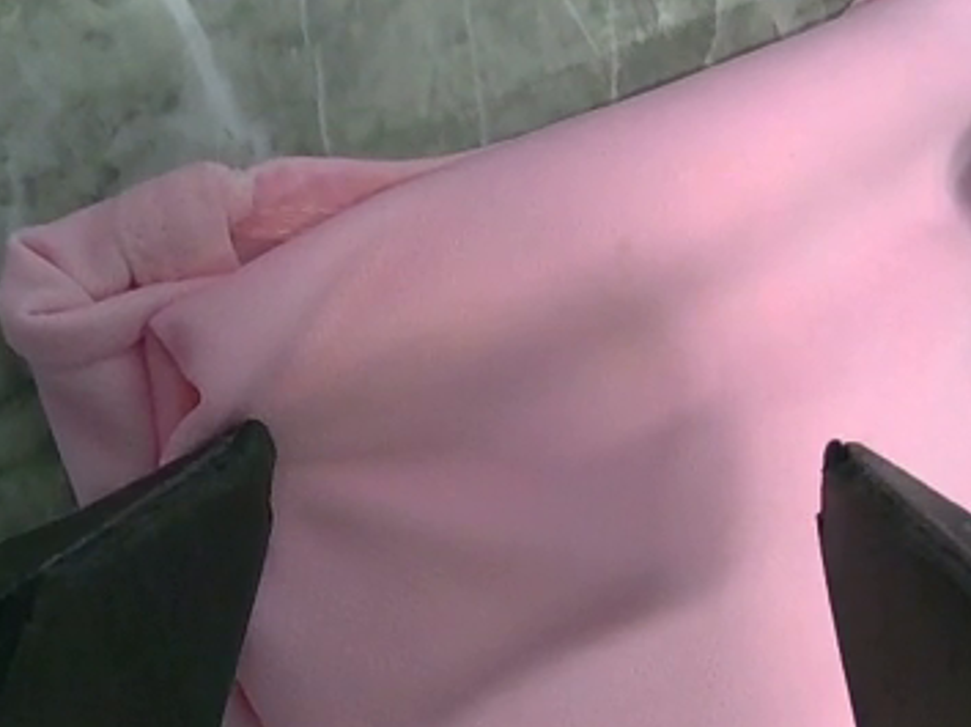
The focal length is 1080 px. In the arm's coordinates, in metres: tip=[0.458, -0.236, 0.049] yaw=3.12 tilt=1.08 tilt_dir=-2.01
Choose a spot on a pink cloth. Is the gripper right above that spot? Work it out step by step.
Pink cloth: at (552, 366)
Going straight down, the gripper lands at: (470, 453)
Offset right in the picture ≈ 0.014 m
Offset up in the picture ≈ 0.013 m
Picture right, in the arm's axes = (cos(yaw), sin(yaw)) = (cos(3.12), sin(3.12)) = (-1.000, 0.022)
Picture up, in the arm's axes = (-sin(yaw), cos(yaw)) = (-0.022, -1.000)
Move = offset right × picture right + offset up × picture up = 0.014 × (-1.000, 0.022) + 0.013 × (-0.022, -1.000) = (-0.014, -0.013) m
Target = tip + move = (0.458, -0.236) + (-0.014, -0.013) = (0.444, -0.249) m
Distance to move = √((-0.014)² + (-0.013)²) = 0.019 m
Lined up (within 0.02 m)? 0.019 < 0.02, so yes
